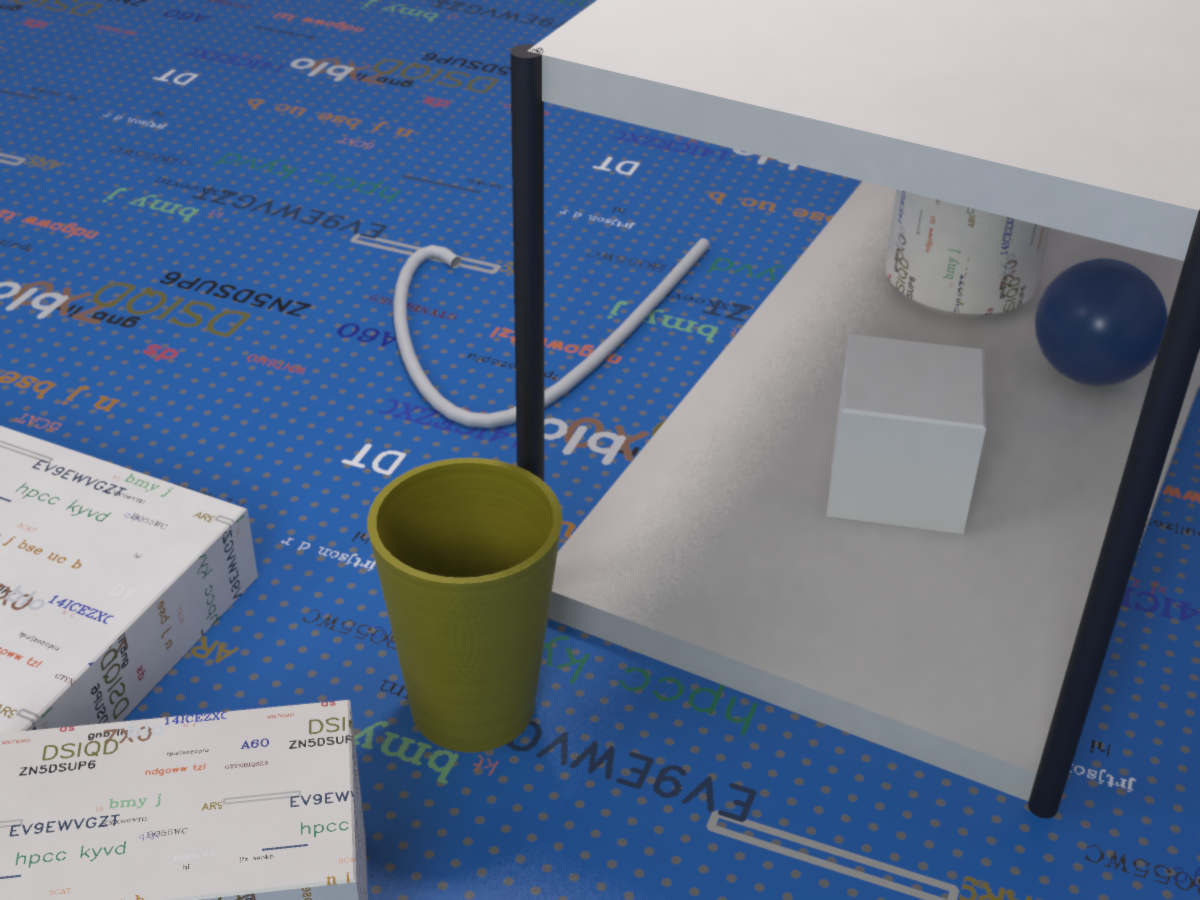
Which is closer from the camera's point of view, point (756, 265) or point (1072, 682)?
point (1072, 682)

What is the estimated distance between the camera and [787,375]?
2.443 ft

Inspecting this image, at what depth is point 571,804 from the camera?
21.98 inches

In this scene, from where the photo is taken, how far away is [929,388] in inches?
25.18

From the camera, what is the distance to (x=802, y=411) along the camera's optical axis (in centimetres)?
72.2

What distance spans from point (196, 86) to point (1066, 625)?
674 millimetres

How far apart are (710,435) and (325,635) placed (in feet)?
0.645

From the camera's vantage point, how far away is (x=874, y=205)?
87.8cm

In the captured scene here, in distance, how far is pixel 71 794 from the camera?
47.0 cm

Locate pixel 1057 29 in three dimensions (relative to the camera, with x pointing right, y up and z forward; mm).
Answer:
(149, 137, 510)

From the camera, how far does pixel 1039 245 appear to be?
77.0 cm

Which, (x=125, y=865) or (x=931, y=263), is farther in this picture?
(x=931, y=263)

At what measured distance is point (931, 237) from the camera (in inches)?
30.07

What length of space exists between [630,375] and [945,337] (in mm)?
157

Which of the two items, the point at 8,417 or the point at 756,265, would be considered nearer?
the point at 8,417

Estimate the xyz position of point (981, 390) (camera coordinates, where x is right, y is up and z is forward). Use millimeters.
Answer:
(156, 24, 639)
